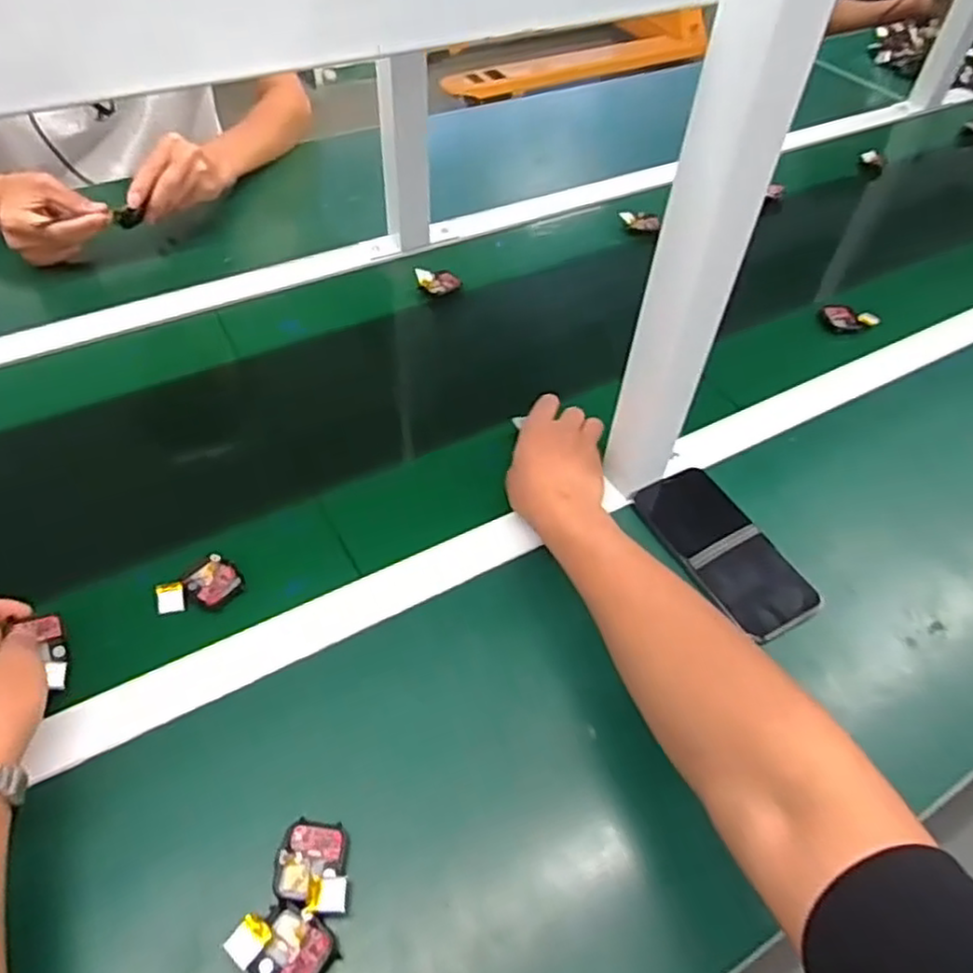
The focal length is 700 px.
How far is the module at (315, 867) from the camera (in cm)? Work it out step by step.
Opposite edges: (310, 821), (310, 912)
Actual size across the line of sight ≈ 5.5 cm
Size in the image = 912 − 821 = 91 px
Depth = focal length × actual size ÷ size in the image = 700 × 5.5 ÷ 91 = 42.3 cm
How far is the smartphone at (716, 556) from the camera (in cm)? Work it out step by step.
Opposite edges: (657, 481), (792, 627)
Actual size across the line of sight ≈ 16.5 cm
Size in the image = √((792 − 657)² + (627 − 481)²) = 199 px
Depth = focal length × actual size ÷ size in the image = 700 × 16.5 ÷ 199 = 58.0 cm
